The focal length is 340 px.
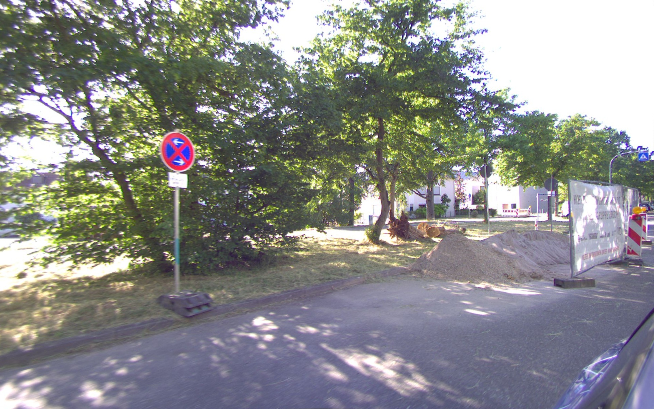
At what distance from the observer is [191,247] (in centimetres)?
766

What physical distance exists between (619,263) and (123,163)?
1151 cm

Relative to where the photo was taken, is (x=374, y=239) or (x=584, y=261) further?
(x=374, y=239)

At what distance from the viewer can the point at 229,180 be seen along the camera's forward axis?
7603mm

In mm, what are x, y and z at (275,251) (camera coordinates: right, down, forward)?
(-1375, 1449, 9944)

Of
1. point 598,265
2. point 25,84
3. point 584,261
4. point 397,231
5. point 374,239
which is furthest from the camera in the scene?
point 397,231

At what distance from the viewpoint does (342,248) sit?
1210cm

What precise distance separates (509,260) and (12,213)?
435 inches

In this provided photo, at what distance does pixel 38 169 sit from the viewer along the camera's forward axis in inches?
301

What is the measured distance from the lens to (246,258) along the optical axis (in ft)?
32.7

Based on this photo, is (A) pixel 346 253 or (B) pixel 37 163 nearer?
(B) pixel 37 163

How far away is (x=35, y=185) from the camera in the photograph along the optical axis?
22.1 ft

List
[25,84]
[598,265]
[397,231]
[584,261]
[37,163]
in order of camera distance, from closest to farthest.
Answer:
1. [25,84]
2. [584,261]
3. [37,163]
4. [598,265]
5. [397,231]

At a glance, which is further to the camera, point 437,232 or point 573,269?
point 437,232

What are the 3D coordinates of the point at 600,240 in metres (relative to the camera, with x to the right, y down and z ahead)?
(6.04, 0.84, 7.35)

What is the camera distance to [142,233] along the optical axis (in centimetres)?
745

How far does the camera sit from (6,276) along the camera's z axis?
7914 millimetres

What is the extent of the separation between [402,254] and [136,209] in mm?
7179

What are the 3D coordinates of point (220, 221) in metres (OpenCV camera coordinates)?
(-2.53, 0.50, 8.37)

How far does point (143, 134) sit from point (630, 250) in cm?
1225

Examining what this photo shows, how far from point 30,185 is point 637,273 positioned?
42.0ft

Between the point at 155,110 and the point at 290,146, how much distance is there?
3078 mm

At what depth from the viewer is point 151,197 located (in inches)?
328
